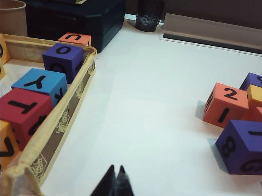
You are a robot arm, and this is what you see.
Query: remaining TCP advance to the orange block located at (224, 105), in cm? Number only.
Result: 17.8
Query: gripper pushed 5 cm where it points... still short of the purple cube located at (241, 146)? (Y/N)
Result: Y
Query: Is the orange block located at (224, 105) to the gripper's left or to its right?
Result: right
Query: For the purple cube located at (241, 146), what's the left/right correction for the gripper, in cm?
Result: right by 13.4
